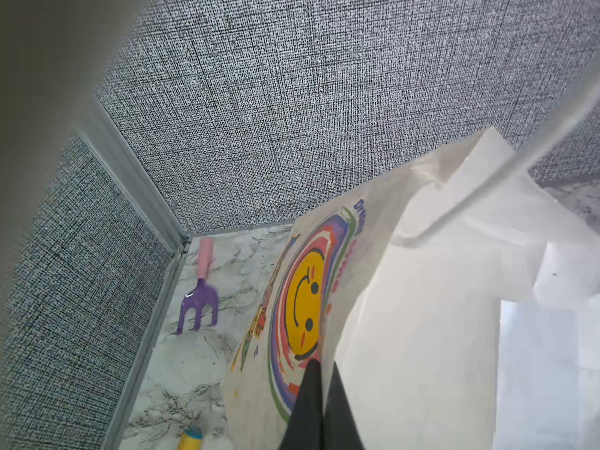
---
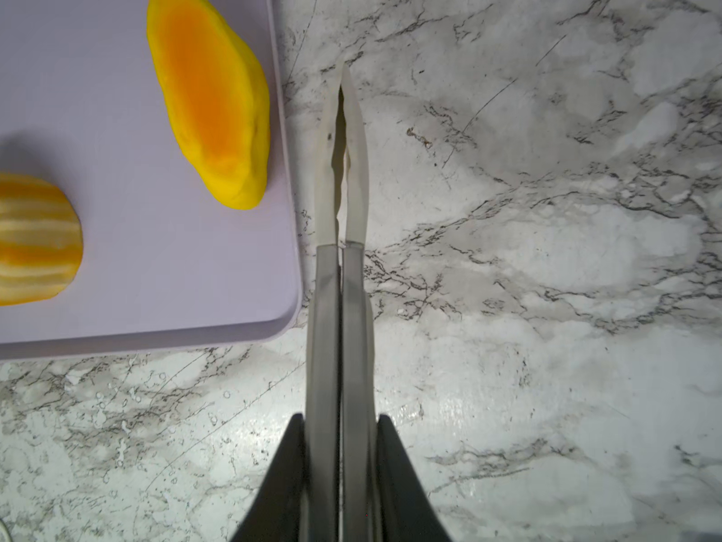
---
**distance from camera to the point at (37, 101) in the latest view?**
21.2 cm

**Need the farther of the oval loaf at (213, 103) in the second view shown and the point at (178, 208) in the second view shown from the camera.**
the point at (178, 208) in the second view shown

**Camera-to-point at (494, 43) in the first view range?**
42.0 cm

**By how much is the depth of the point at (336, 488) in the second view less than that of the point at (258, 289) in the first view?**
43.2 cm

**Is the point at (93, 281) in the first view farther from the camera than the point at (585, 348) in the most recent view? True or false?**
true

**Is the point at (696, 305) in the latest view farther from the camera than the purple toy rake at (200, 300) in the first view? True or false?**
false

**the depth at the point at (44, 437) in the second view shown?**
24.6 cm

